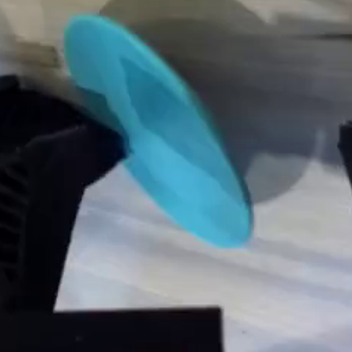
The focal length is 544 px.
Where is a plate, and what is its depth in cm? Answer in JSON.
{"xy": [163, 147], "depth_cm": 24.6}
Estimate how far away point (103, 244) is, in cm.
32.4
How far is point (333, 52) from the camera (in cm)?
20.9
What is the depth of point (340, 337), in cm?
27.9
